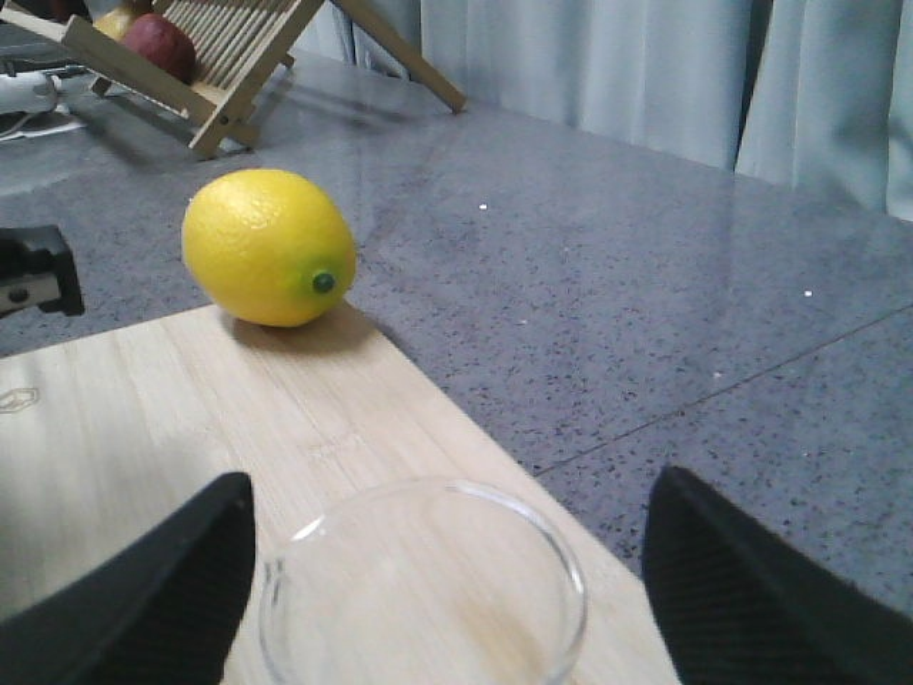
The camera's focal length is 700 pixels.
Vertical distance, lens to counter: 16.6 centimeters
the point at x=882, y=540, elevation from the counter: 0.0 centimeters
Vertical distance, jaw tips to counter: 8.1 centimeters
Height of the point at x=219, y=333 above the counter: 2.0 centimeters
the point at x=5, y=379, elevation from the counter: 2.1 centimeters
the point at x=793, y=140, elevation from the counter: 3.2 centimeters
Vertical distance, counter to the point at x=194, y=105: 4.6 centimeters
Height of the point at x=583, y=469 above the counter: 0.0 centimeters
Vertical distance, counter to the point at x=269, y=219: 7.4 centimeters
